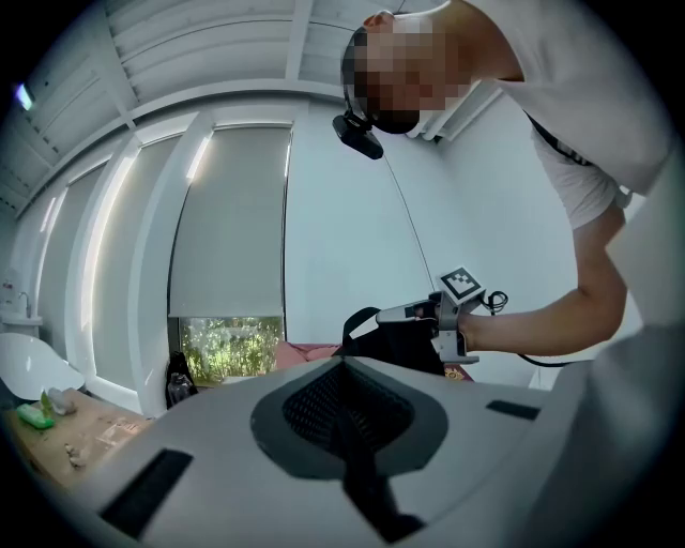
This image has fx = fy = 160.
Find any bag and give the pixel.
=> <401, 346>
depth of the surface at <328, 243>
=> 788 mm.
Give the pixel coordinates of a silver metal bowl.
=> I can't answer that: there isn't a silver metal bowl in the photo.
